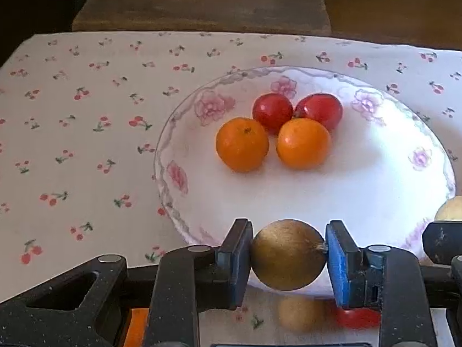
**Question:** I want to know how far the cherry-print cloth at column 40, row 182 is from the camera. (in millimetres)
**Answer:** 237 millimetres

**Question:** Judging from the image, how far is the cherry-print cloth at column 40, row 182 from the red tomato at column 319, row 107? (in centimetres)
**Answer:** 19.9 centimetres

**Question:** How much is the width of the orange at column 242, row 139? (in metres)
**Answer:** 0.034 metres

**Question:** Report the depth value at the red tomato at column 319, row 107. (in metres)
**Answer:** 0.284 metres

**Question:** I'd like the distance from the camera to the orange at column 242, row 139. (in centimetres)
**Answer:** 25.3 centimetres

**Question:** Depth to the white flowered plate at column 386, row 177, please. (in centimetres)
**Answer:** 27.7 centimetres

